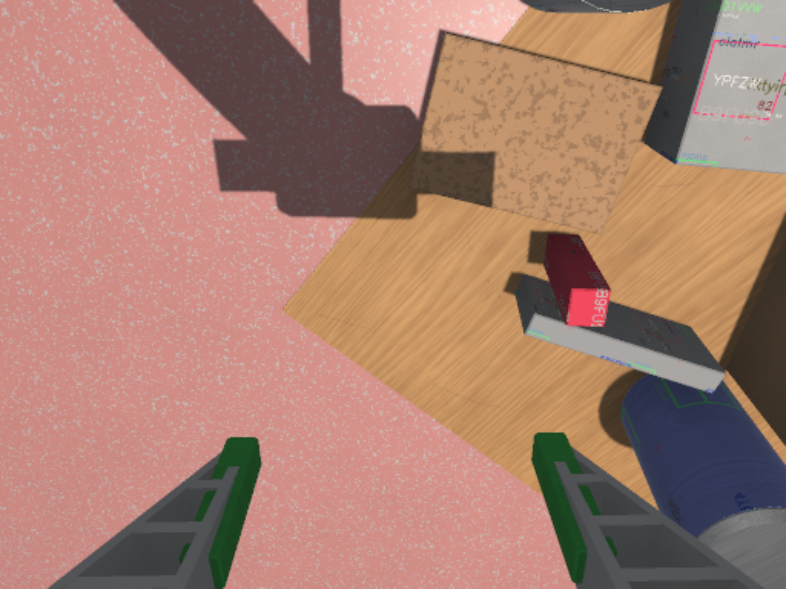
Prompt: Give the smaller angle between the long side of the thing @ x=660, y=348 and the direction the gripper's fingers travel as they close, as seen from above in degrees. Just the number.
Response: 18

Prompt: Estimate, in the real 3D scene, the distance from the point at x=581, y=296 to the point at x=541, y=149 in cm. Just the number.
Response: 7.8

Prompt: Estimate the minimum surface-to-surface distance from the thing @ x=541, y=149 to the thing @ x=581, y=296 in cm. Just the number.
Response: 0.8

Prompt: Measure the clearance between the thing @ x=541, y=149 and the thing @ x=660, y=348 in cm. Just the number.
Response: 3.9

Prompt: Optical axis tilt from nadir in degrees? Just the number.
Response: 27

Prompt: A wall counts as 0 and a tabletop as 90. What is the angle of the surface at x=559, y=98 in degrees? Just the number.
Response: 90

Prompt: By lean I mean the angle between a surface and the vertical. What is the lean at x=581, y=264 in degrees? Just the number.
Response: 0

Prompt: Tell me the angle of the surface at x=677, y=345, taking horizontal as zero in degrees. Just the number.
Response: 90

